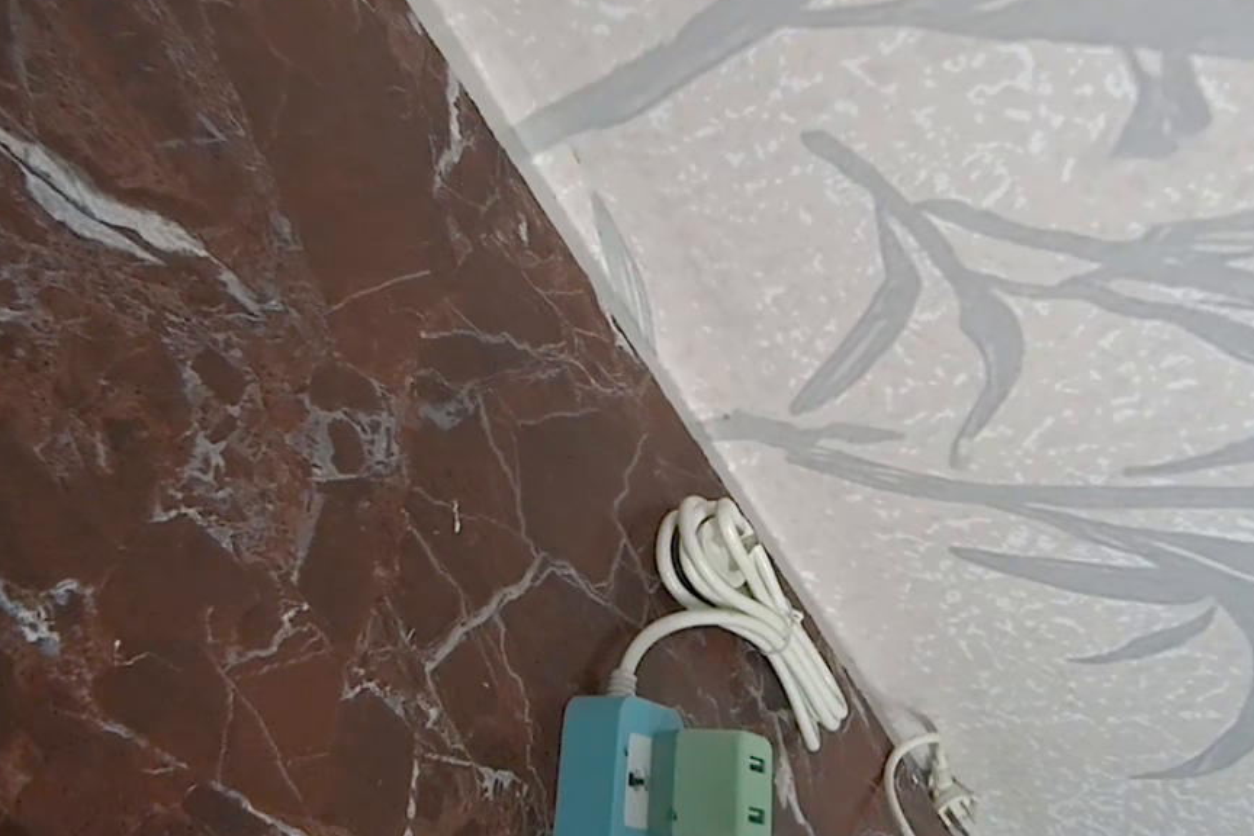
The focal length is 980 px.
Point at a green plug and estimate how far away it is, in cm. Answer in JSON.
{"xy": [716, 775], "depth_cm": 39.9}
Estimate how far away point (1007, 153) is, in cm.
44.6
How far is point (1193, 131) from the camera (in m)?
0.414
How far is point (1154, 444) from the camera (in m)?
0.516
